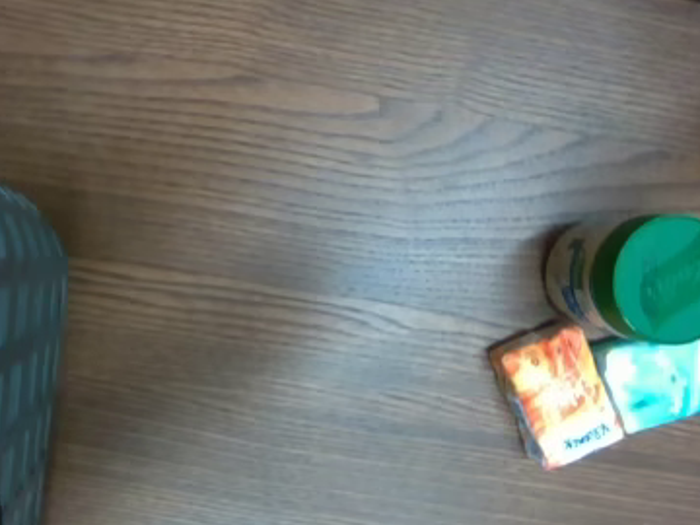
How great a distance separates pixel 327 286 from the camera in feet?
1.26

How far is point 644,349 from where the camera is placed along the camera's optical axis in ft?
1.24

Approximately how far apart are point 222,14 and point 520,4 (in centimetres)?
18.0

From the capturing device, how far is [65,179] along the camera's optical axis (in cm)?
36.7

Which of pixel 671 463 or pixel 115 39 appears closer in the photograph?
pixel 115 39

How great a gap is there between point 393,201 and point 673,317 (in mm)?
164

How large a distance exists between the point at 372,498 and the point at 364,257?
5.92 inches

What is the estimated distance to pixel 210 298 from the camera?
378mm

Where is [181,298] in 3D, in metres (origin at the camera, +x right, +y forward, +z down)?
(-0.102, 0.376, 0.022)

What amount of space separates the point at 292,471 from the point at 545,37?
30.8 centimetres

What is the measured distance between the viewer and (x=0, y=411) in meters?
0.24

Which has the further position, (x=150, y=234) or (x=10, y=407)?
(x=150, y=234)

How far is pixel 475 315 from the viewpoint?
0.40 meters

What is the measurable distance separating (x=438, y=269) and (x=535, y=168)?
3.41 inches

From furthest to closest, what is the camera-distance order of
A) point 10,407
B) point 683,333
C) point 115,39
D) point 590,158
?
1. point 590,158
2. point 115,39
3. point 683,333
4. point 10,407

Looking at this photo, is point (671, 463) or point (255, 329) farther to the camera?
point (671, 463)

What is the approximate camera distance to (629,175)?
40.3 centimetres

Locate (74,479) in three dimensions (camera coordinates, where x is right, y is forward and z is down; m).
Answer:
(-0.168, 0.371, 0.132)

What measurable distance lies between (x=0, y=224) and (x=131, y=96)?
0.516ft

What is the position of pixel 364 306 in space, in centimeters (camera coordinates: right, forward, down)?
(0.8, 38.7, 2.7)

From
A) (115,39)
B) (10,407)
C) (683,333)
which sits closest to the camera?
(10,407)

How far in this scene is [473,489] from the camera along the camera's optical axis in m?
0.40

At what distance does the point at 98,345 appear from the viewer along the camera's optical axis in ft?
1.22
